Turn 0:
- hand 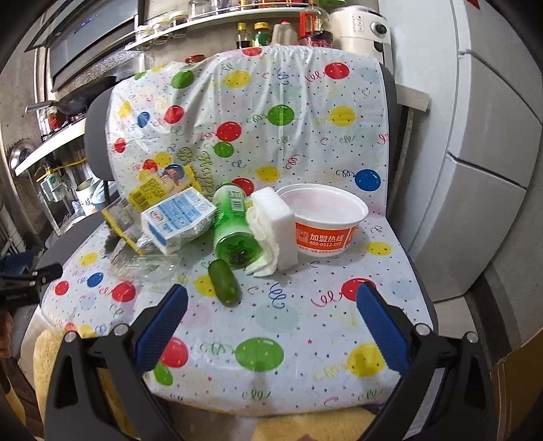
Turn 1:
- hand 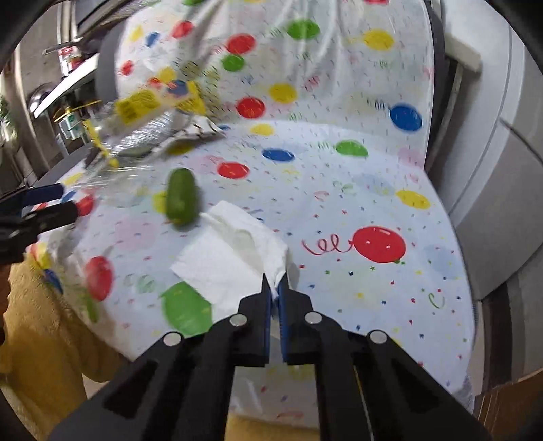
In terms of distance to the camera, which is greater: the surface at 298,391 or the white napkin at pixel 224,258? white napkin at pixel 224,258
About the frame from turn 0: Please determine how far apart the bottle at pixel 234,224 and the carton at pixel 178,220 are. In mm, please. 87
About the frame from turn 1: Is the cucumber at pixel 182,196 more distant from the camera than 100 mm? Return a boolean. True
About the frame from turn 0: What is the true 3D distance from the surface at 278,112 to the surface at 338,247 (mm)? 272
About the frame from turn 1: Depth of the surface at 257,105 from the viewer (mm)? 327
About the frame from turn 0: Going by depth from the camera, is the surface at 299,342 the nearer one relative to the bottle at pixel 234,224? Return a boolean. True
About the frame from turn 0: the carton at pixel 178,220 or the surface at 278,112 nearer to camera carton at pixel 178,220
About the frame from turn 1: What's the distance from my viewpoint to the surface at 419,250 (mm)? 156
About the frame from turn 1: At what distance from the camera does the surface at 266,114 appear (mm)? 335
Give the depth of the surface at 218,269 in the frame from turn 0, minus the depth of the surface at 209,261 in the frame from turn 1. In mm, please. 114
